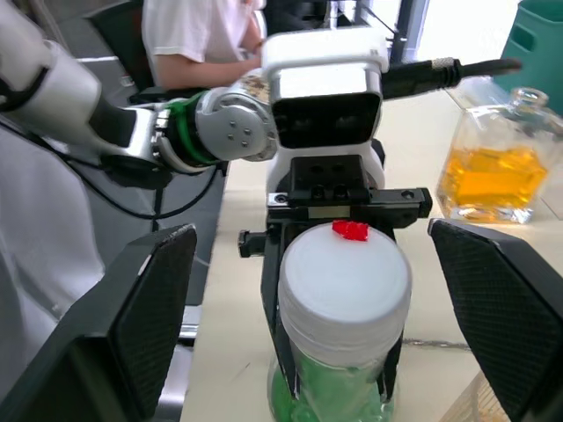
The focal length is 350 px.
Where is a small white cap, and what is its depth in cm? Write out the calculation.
Pixel: (345, 289)
Endpoints: (279, 289), (409, 303)
Size in the image = √((409 − 279)² + (303 − 289)²) = 131 px
True size ≈ 3.4 cm
Depth = focal length × true size ÷ size in the image = 350 × 3.4 ÷ 131 = 9.1 cm
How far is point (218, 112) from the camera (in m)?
0.245
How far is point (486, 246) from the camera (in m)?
0.077
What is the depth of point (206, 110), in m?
0.252
